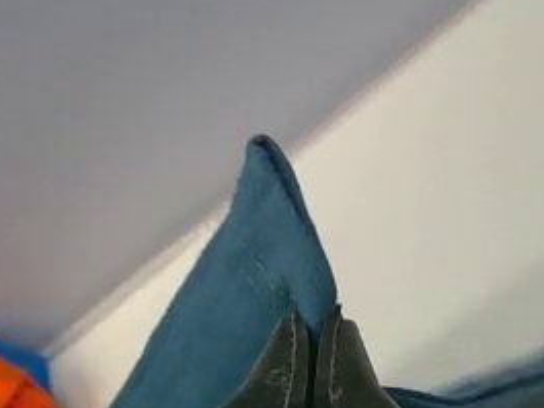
* **depth of the spot at pixel 165,5:** 0.64 m.
* **the spot at pixel 350,35 depth estimate:** 0.72 m.
* **depth reading for the spot at pixel 74,220:** 0.79 m.
* **distance from the spot at pixel 74,220 to the spot at pixel 165,5:** 0.25 m.
